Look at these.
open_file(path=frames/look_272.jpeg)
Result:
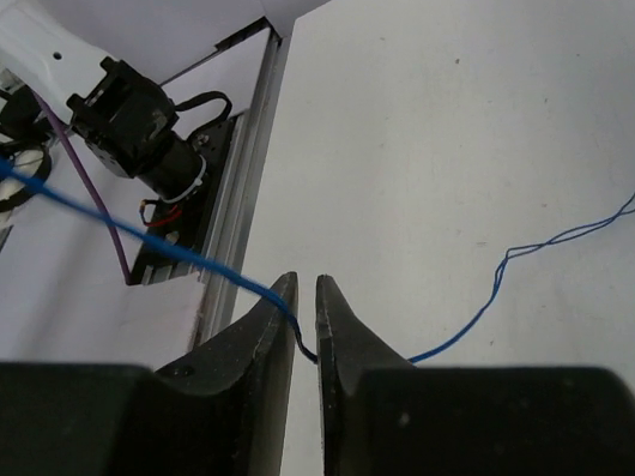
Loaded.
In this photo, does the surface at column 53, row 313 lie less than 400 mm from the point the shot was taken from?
no

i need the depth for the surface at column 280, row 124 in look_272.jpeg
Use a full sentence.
The estimated depth of the surface at column 280, row 124 in look_272.jpeg from the camera is 518 mm.

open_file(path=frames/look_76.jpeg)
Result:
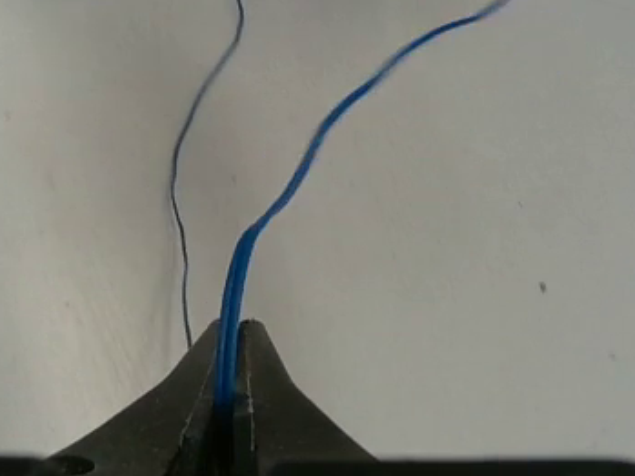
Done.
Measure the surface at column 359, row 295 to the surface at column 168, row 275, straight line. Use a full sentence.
The direct distance between the surface at column 359, row 295 and the surface at column 168, row 275 works out to 111 mm.

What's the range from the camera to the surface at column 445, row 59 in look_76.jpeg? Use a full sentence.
Seen from the camera, the surface at column 445, row 59 in look_76.jpeg lies at a depth of 449 mm.

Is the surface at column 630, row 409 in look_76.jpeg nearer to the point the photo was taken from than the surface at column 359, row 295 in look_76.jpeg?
no

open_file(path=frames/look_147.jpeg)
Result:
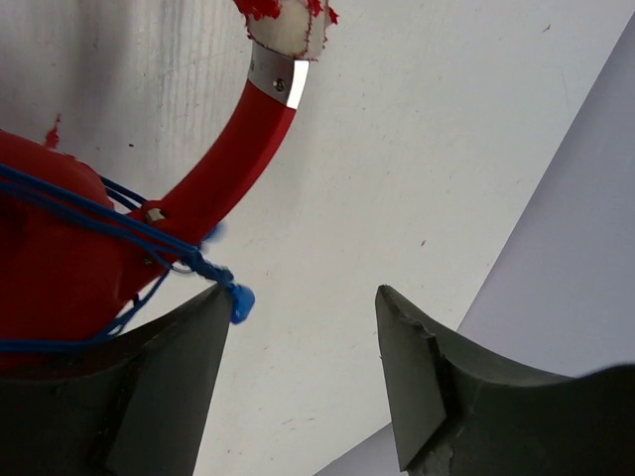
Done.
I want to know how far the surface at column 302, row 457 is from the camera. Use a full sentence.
Along the camera's viewing axis, the surface at column 302, row 457 is 487 mm out.

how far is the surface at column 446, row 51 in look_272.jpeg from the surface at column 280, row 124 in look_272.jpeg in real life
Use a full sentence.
Measured point to point, the surface at column 280, row 124 in look_272.jpeg and the surface at column 446, row 51 in look_272.jpeg are 188 mm apart.

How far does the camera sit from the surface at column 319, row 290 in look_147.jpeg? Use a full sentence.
From the look of it, the surface at column 319, row 290 in look_147.jpeg is 307 mm from the camera.

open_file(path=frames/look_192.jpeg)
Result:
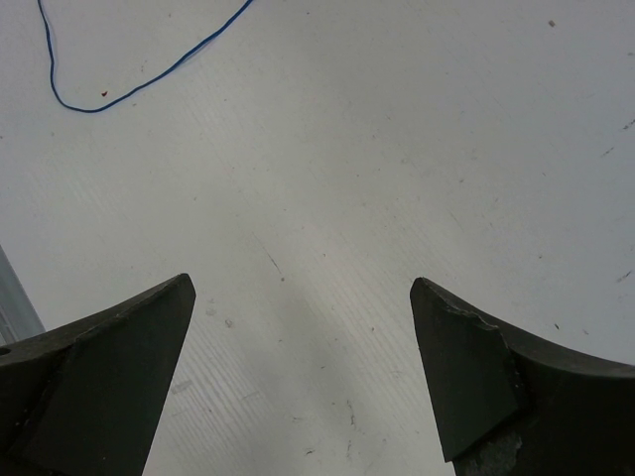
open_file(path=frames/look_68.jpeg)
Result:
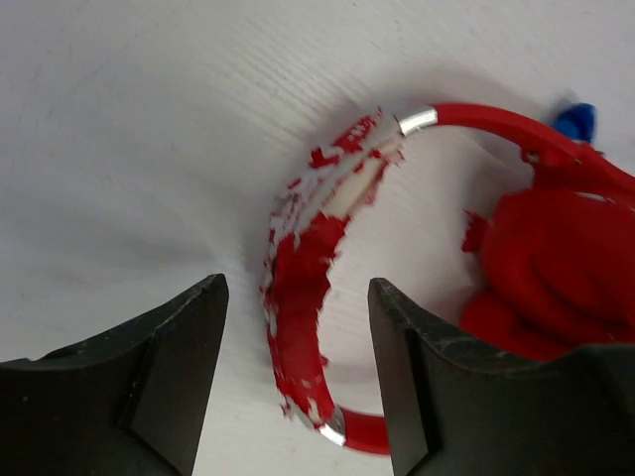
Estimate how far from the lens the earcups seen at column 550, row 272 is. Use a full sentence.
The earcups seen at column 550, row 272 are at a depth of 171 mm.

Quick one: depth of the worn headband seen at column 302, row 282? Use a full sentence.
Relative to the camera, the worn headband seen at column 302, row 282 sits at a depth of 144 mm.

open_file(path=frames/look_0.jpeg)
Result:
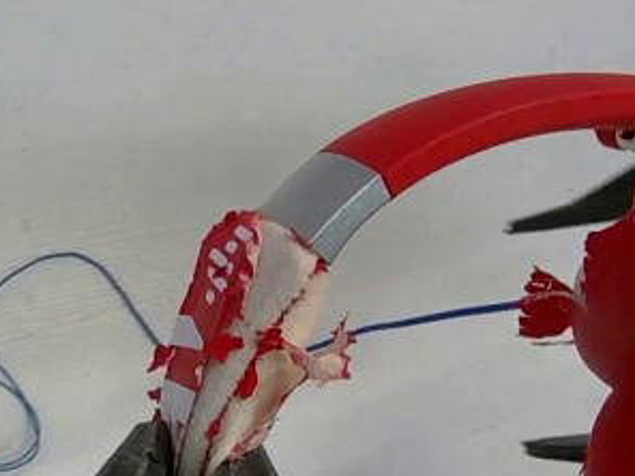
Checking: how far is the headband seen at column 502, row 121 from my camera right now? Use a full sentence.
The scene depth at the headband seen at column 502, row 121 is 141 mm.

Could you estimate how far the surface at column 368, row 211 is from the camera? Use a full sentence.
The depth of the surface at column 368, row 211 is 132 mm.

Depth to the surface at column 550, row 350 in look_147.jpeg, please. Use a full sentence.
Looking through the camera, the surface at column 550, row 350 in look_147.jpeg is about 509 mm away.

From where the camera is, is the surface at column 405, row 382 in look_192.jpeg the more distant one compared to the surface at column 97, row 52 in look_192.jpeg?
no

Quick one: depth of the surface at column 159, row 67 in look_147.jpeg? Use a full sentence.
The surface at column 159, row 67 in look_147.jpeg has a depth from the camera of 153 mm.

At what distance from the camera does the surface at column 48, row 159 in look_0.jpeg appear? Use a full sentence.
From the lens, the surface at column 48, row 159 in look_0.jpeg is about 453 mm away.

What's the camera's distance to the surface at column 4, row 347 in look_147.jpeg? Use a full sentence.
Looking through the camera, the surface at column 4, row 347 in look_147.jpeg is about 83 mm away.

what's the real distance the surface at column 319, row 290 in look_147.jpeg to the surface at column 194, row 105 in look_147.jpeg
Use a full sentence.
The distance of the surface at column 319, row 290 in look_147.jpeg from the surface at column 194, row 105 in look_147.jpeg is about 178 mm.

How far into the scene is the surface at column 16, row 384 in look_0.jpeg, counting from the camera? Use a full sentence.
The camera sees the surface at column 16, row 384 in look_0.jpeg at a depth of 415 mm.

